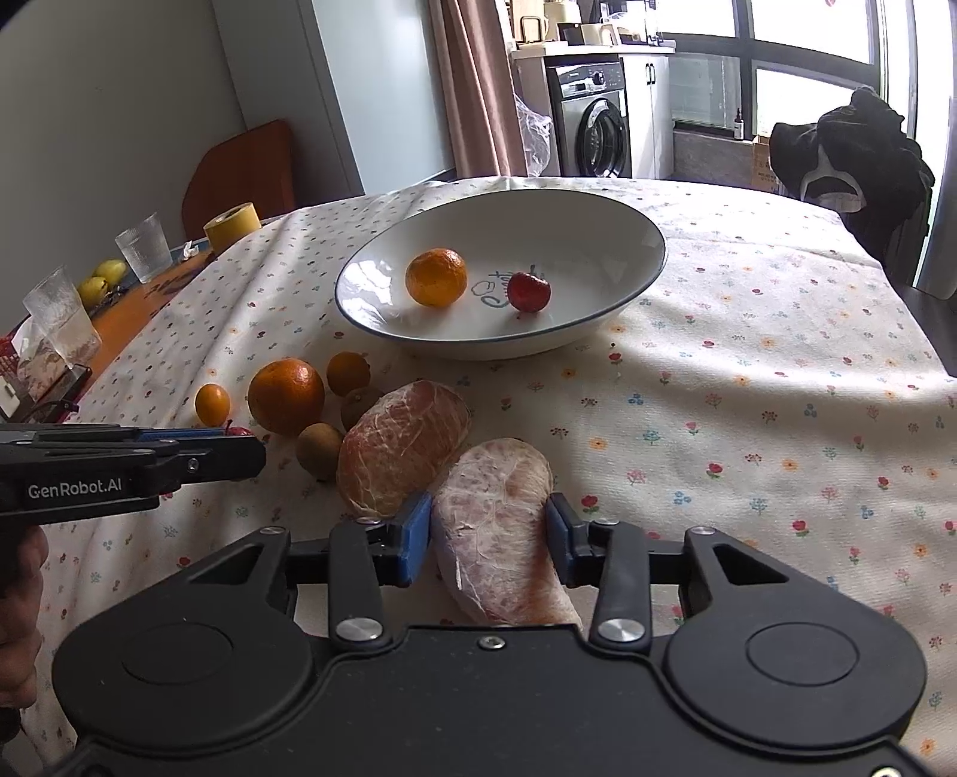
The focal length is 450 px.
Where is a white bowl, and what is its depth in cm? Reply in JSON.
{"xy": [649, 239], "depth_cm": 25.4}
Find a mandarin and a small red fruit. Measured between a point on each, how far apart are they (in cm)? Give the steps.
Mandarin: at (435, 277), depth ≈ 26.4 cm
Small red fruit: at (528, 290), depth ≈ 24.9 cm
Difference across the image ≈ 5.6 cm
Depth difference = 26.4 - 24.9 = 1.5 cm
Total distance = √(difference across the image² + depth difference²) = √(5.6² + 1.5²) = 5.8 cm
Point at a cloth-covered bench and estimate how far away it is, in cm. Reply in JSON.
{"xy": [748, 371], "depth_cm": 20.0}
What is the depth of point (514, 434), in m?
0.202
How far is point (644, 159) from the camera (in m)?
2.014
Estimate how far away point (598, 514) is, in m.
0.165
